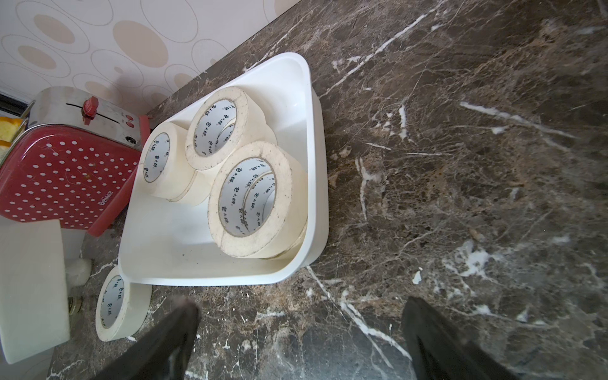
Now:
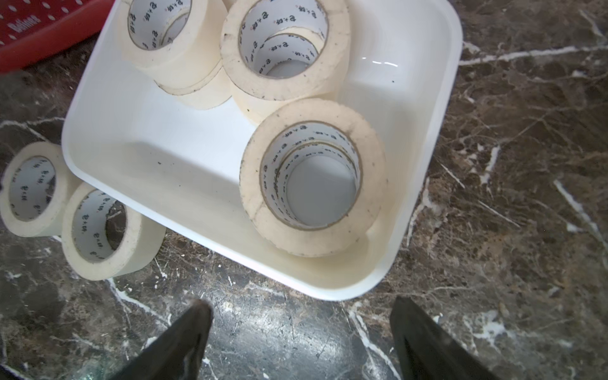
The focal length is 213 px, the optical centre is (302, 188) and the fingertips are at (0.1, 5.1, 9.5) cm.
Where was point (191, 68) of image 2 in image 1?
[180, 178]
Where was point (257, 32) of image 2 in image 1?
[208, 135]
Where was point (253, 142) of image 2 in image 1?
[212, 196]
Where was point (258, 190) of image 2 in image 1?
[219, 224]
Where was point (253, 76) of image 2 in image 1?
[204, 158]
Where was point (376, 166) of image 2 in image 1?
[281, 164]
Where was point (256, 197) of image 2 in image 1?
[219, 229]
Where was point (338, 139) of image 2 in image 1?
[265, 165]
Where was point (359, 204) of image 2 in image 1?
[278, 194]
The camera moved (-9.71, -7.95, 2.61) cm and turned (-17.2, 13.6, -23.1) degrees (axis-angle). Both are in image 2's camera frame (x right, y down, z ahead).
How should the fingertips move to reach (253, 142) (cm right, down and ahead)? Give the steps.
In image 1: (212, 196)
Lens distortion: small
Without the rotation = (212, 196) rotated by (17.2, -13.6, 23.1) degrees = (156, 72)
Parallax in x = 156 - 253 = -97 px
Pixels from centre = 156 - 302 = -146 px
Depth = (focal length * move right - pixels from centre * move ahead) / parallax = (213 * (-9.71) - (-146) * 2.61) / (-97) = (-2068.23 - (-381.06)) / (-97) = -1687.17 / (-97) = 17.4 cm
Right of the camera ≈ -4.0 cm
Down from the camera ≈ -3.5 cm
From the fingertips = (right, down, depth) - fingertips = (-4.0, -3.5, 17.4) - (0.1, 5.1, 9.5) = (-4.1, -8.6, 7.9) cm
Between the fingers? no
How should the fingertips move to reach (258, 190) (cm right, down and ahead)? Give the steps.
In image 1: (219, 224)
Lens distortion: small
Without the rotation = (219, 224) rotated by (17.2, -13.6, 23.1) degrees = (157, 109)
Parallax in x = 157 - 258 = -101 px
Pixels from centre = 157 - 302 = -145 px
Depth = (focal length * move right - pixels from centre * move ahead) / parallax = (213 * (-9.71) - (-145) * 2.61) / (-101) = (-2068.23 - (-378.45)) / (-101) = -1689.78 / (-101) = 16.7 cm
Right of the camera = (x - centre x) * depth / focal length = (258 - 302) * 16.7 / 213 = -3.4 cm
Down from the camera = (y - centre y) * depth / focal length = (190 - 188) * 16.7 / 213 = 0.2 cm
From the fingertips = (right, down, depth) - fingertips = (-3.4, 0.2, 16.7) - (0.1, 5.1, 9.5) = (-3.5, -4.9, 7.2) cm
Between the fingers? no
